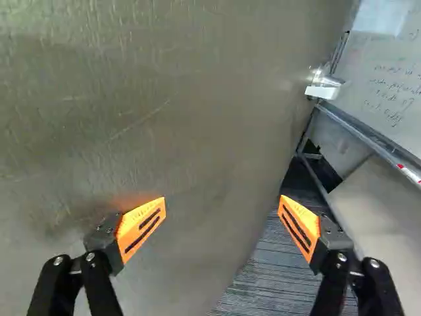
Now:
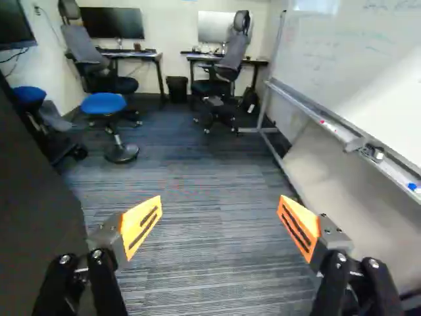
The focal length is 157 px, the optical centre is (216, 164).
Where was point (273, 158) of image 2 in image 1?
[317, 191]
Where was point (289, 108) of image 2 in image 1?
[339, 135]
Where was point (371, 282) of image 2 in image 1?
on the gripper
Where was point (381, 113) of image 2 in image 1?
out of view
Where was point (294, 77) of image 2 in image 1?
[355, 104]
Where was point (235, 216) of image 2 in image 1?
[270, 258]
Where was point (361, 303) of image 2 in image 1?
on the gripper
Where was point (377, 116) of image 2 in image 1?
out of view
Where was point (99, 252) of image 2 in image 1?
on the gripper
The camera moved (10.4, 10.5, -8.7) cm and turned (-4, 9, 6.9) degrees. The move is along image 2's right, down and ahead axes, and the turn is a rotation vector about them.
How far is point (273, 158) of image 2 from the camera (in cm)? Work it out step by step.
In image 1: (317, 191)
Lens distortion: small
Corrected for the turn = (317, 191) rotated by (4, -9, -6.9) degrees = (286, 168)
Disparity in x = 286 - 273 = 13 px
Pixels from centre = 286 - 216 = 70 px
Depth = (focal length * move right - pixels from centre * move ahead) / disparity = (157 * 10.4 - 70 * (-8.7)) / 13 = (1632.8 - (-609)) / 13 = 2241.8 / 13 = 172.4 cm
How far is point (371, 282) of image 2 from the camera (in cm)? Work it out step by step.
In image 1: it moves with the camera, so can't triangulate
Estimated depth ≈ 8.8 cm
